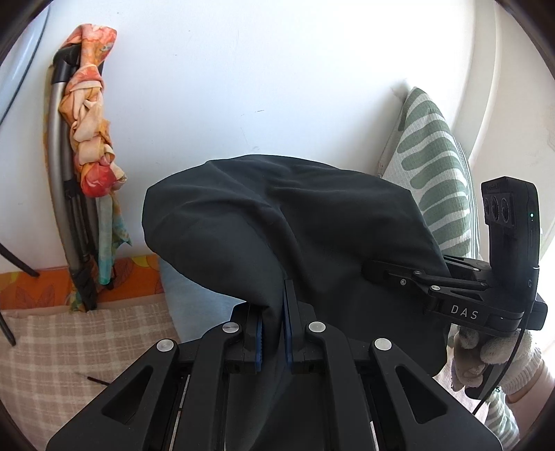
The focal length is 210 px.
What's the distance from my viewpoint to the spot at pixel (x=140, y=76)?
152mm
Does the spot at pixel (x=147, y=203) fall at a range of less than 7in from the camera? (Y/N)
Y
